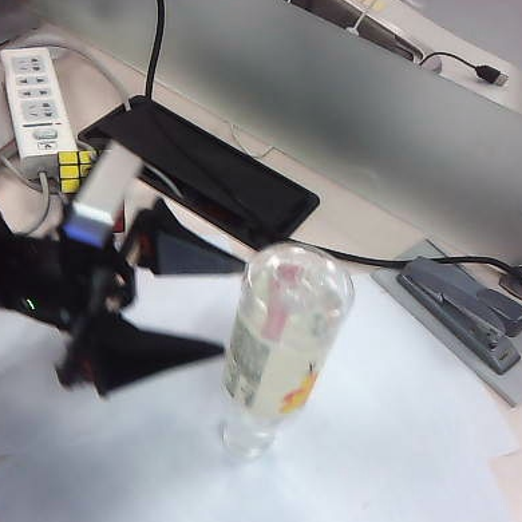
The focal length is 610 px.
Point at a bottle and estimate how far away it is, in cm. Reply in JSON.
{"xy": [280, 350], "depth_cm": 33.8}
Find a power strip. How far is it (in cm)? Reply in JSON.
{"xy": [39, 90], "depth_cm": 66.3}
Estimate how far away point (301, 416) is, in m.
0.522
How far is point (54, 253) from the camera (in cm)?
40.7
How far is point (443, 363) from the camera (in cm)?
57.4
